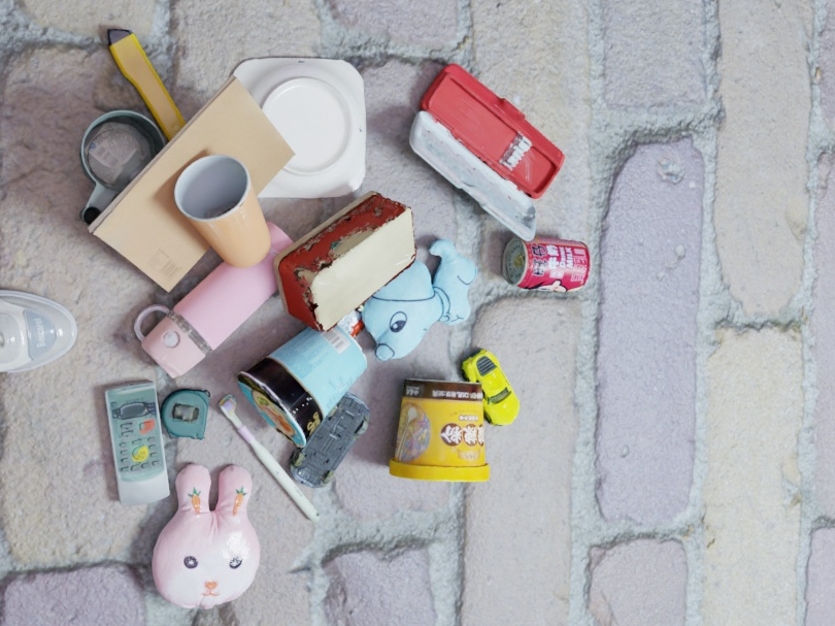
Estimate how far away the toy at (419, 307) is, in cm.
113.7
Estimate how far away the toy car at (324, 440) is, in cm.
111.6
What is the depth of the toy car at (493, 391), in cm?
118.5
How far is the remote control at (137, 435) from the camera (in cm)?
105.1
